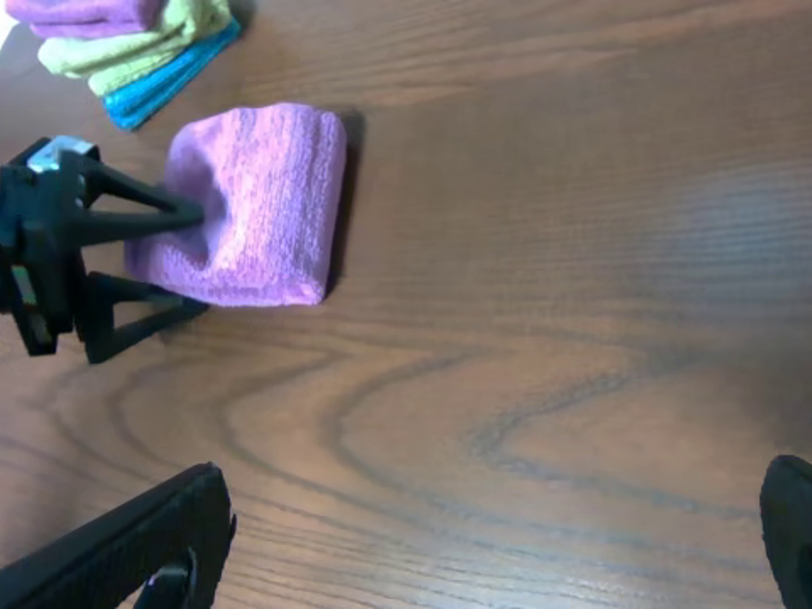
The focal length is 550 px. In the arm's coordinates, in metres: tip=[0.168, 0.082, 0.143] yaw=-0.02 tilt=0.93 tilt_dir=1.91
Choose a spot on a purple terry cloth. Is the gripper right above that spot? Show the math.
Purple terry cloth: at (257, 159)
Spot straight below the gripper: (644, 529)
Offset right in the picture ≈ -0.208 m
Offset up in the picture ≈ 0.216 m
Picture right, in the arm's axes = (cos(yaw), sin(yaw)) = (cos(-0.02), sin(-0.02)) = (1.000, -0.020)
Picture up, in the arm's axes = (-sin(yaw), cos(yaw)) = (0.020, 1.000)
Move = offset right × picture right + offset up × picture up = -0.208 × (1.000, -0.020) + 0.216 × (0.020, 1.000) = (-0.204, 0.220) m
Target = tip + move = (0.168, 0.082) + (-0.204, 0.220) = (-0.036, 0.302) m
Length of the move = √((-0.204)² + 0.220²) = 0.300 m
Lined up (within 0.02 m)? 0.300 ≥ 0.02, so no
